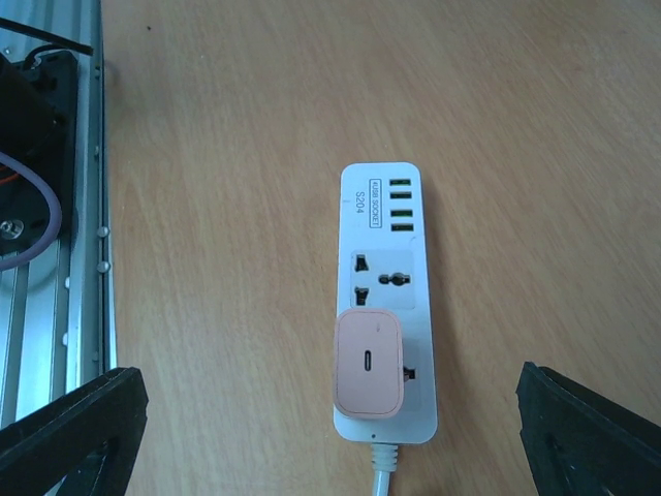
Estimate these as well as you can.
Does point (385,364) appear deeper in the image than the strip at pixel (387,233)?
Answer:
nope
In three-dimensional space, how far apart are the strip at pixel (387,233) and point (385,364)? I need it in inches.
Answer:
3.6 in
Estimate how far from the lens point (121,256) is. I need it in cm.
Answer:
27.9 cm
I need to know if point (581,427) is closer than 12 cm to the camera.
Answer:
yep
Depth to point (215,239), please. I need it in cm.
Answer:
27.7 cm
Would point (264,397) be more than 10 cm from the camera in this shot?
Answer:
yep
